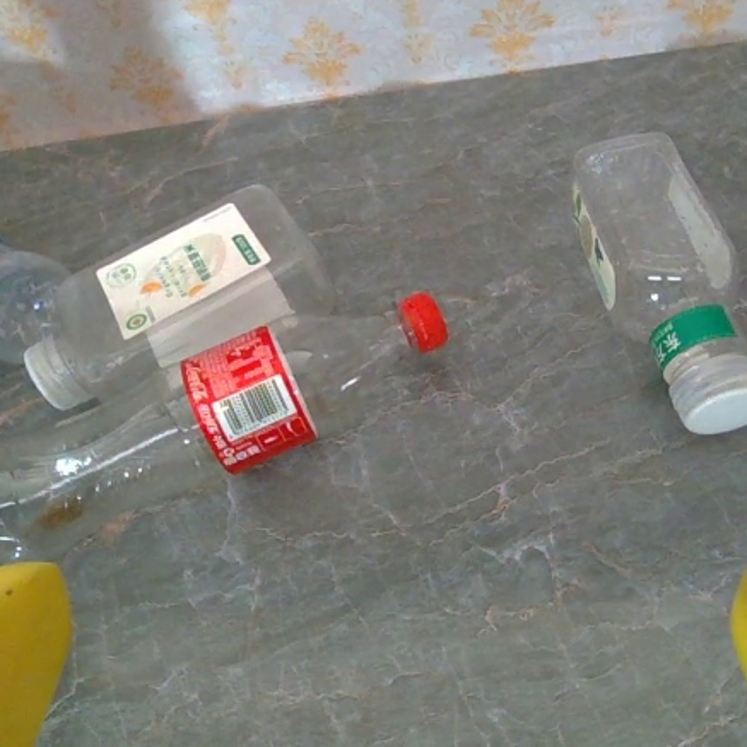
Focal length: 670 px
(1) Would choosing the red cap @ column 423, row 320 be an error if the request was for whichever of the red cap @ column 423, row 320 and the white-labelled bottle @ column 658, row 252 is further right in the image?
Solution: Yes
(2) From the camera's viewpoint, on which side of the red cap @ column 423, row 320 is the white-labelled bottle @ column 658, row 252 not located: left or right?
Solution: Left
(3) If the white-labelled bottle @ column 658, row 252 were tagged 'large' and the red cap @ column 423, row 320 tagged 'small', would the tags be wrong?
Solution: No
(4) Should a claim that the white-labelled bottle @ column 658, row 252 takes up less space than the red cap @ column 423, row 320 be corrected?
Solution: Yes
